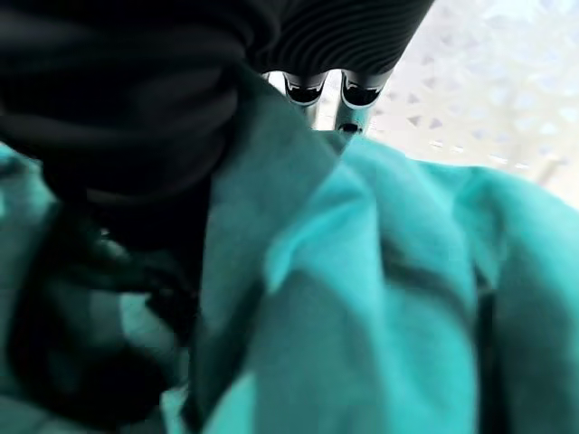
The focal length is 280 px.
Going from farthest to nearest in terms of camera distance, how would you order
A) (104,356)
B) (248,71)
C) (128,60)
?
(104,356) > (248,71) > (128,60)

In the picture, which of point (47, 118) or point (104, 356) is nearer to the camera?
point (47, 118)

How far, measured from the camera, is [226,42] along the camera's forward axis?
5.3 centimetres

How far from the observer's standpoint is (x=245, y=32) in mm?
56

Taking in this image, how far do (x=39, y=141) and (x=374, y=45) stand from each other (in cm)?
10.4

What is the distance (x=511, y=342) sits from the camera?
5.4 cm

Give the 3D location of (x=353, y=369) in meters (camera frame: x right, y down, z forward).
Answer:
(0.014, 0.026, 0.053)

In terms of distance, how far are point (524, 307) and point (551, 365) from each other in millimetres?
10

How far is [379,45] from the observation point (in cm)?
10.1

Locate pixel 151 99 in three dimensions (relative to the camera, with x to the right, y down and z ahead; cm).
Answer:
(-2.3, -2.4, 5.2)

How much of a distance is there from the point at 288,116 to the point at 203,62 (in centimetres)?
2.4

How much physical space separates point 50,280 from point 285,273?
0.293ft

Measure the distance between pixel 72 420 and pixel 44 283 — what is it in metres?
0.045

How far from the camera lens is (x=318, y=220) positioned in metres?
0.063

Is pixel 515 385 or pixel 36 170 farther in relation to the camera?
pixel 36 170

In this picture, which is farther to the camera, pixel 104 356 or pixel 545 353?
pixel 104 356

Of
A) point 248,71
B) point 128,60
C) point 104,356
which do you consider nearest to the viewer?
point 128,60

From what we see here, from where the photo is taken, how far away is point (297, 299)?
59 millimetres

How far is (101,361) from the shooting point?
0.099 metres

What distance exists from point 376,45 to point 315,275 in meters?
0.089

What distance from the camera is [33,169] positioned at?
103mm

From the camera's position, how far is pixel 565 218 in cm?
6.1

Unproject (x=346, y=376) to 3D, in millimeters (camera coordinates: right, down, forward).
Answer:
(13, 27, 53)
